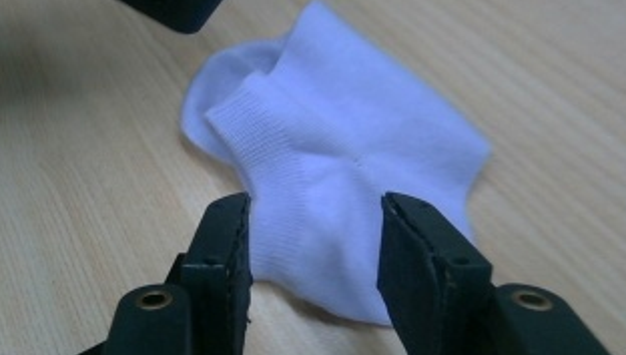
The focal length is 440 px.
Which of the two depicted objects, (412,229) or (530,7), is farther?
(530,7)

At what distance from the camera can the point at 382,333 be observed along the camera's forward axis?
128 millimetres

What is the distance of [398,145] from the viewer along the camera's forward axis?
15.3 centimetres

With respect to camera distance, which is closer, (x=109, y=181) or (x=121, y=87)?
(x=109, y=181)

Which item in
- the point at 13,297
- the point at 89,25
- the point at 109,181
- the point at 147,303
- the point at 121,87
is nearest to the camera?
the point at 147,303

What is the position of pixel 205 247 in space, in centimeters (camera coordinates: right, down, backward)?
(-1.9, 1.2, -7.4)

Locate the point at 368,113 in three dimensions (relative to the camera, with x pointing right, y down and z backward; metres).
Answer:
(0.019, -0.022, -0.156)

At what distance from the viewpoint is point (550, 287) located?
13.7 cm

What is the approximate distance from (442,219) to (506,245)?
0.231 feet

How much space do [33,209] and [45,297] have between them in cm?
3.6

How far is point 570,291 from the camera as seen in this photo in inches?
5.38

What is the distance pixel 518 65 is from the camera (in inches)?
7.63

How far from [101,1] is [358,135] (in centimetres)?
15.9

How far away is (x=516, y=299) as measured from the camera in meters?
0.068

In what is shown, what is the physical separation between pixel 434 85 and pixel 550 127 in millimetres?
46

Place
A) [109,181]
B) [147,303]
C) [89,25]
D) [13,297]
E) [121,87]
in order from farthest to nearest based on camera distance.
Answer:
[89,25], [121,87], [109,181], [13,297], [147,303]

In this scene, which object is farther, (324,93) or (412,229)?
(324,93)

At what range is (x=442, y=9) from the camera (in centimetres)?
21.5

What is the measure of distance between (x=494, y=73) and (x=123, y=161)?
15.5cm

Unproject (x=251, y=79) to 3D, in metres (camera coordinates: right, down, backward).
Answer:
(-0.022, -0.035, -0.155)

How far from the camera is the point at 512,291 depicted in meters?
0.070

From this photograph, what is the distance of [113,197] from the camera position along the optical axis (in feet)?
0.499

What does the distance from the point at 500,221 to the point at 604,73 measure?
9.2 cm
